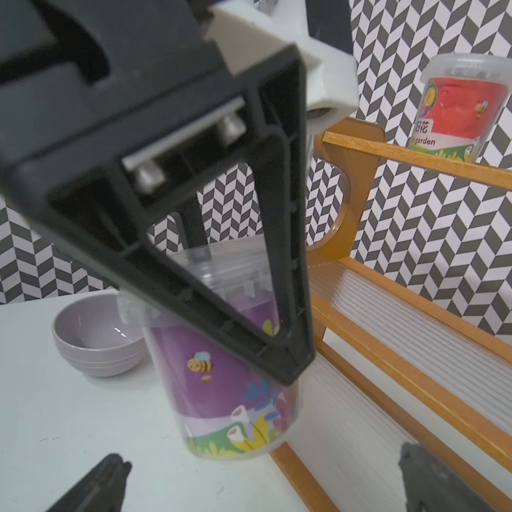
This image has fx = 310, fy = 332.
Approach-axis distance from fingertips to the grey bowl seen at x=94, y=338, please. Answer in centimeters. 28.7
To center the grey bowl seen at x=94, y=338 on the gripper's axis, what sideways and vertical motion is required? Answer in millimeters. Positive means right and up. (-208, -170)
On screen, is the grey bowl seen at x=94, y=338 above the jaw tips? yes
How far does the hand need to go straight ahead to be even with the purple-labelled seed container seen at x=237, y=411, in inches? 0.6
